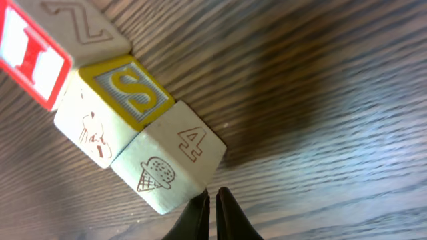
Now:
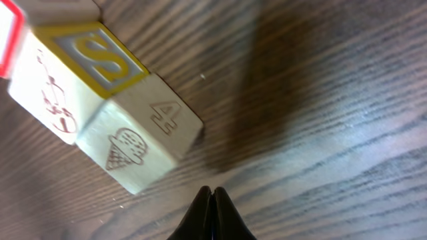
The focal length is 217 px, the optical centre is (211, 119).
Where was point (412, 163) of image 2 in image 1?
[412, 218]
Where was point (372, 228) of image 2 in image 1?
out of view
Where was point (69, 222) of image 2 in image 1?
[87, 227]
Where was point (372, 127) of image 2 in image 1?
[377, 184]
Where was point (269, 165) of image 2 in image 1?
[279, 203]
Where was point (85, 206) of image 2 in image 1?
[104, 216]
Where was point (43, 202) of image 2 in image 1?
[65, 208]
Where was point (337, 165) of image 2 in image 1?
[343, 211]
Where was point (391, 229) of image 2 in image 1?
out of view
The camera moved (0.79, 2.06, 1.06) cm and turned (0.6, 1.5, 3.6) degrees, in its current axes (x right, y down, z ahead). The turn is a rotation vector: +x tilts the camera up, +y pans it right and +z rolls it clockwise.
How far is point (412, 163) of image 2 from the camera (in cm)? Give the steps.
In image 1: (412, 218)
Lens distortion: small
Without the rotation = (412, 218) rotated by (-0.6, -1.5, -3.6) degrees = (408, 206)
Parallax in y = 206 - 163 = 43 px
Pixels from centre = 206 - 119 = 87 px
Depth = (focal length × move down - pixels from centre × move ahead) / parallax = (217 × 2.06 - 87 × 1.06) / 43 = (447.02 - 92.22) / 43 = 354.8 / 43 = 8.3 cm
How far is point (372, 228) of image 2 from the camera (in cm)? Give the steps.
In image 1: out of view, so can't triangulate
Estimated depth ≈ 9.8 cm
